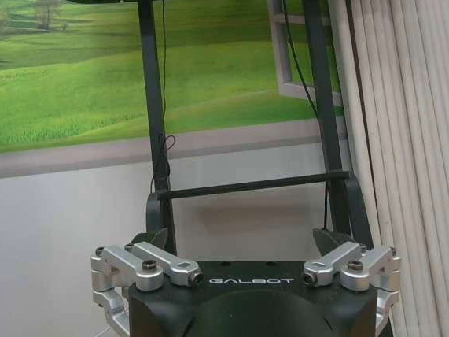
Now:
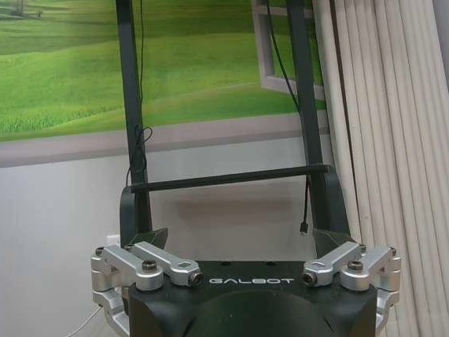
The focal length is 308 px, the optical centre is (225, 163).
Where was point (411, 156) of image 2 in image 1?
[431, 161]
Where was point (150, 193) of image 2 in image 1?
[173, 199]
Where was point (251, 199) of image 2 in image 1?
[270, 204]
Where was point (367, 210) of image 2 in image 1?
[387, 215]
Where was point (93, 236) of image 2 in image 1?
[116, 241]
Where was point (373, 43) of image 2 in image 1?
[391, 50]
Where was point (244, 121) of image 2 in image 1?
[262, 128]
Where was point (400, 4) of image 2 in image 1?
[418, 10]
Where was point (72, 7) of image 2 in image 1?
[95, 19]
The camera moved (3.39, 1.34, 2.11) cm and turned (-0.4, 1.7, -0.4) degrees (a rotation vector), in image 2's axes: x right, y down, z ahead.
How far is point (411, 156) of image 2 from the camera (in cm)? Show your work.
Match in image 1: (431, 161)
Lens distortion: small
With the camera's turn undone = (431, 161) rotated by (0.4, -1.7, 0.4) degrees = (418, 160)
Shift in x = 418 - 411 = 7 px, too small to triangulate
Estimated depth ~ 90.2 cm
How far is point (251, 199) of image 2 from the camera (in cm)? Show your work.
Match in image 1: (270, 204)
Lens distortion: small
With the camera's turn undone = (270, 204) rotated by (0.4, -1.7, 0.4) degrees = (260, 202)
Shift in x = 260 - 251 = 9 px, too small to triangulate
Estimated depth ~ 102.6 cm
